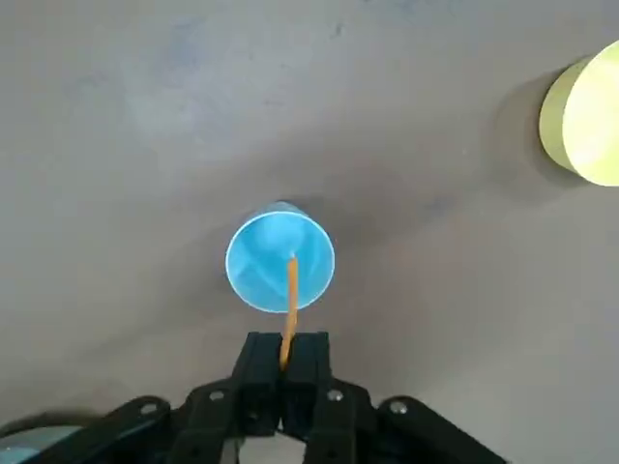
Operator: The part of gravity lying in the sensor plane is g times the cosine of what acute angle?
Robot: 73°
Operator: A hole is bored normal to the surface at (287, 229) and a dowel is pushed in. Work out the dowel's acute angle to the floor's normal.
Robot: 10°
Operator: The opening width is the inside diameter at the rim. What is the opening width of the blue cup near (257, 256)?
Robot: 7 cm
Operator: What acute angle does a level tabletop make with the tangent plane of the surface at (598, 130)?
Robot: 4°
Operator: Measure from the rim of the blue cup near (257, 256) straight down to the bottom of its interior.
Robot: 7 cm
